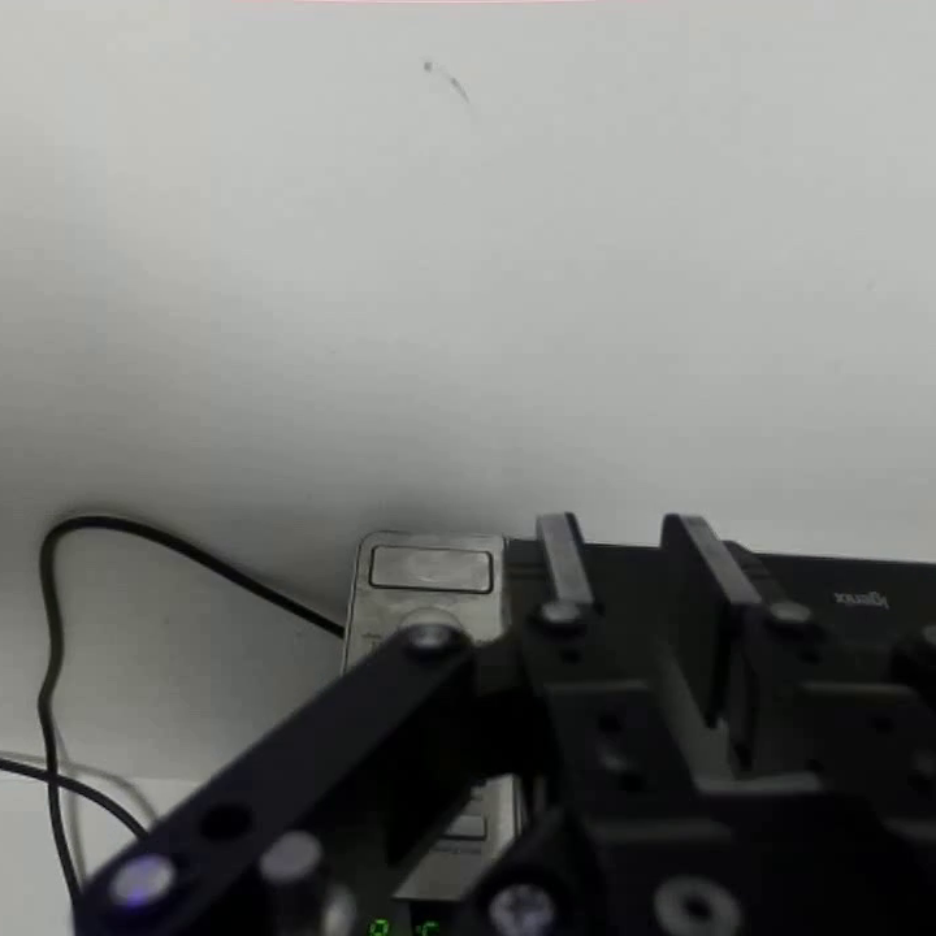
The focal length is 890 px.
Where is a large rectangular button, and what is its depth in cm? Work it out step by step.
Pixel: (434, 570)
Edges: (372, 566), (492, 573)
Span in pixels = √((492 - 372)² + (573 - 566)²) = 120 px
Physical span ≈ 5.9 cm
Depth = focal length × physical span / span in pixels = 890 × 5.9 / 120 = 43.8 cm
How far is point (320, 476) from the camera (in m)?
0.456
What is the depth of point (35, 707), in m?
0.611
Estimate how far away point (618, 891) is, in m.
0.071
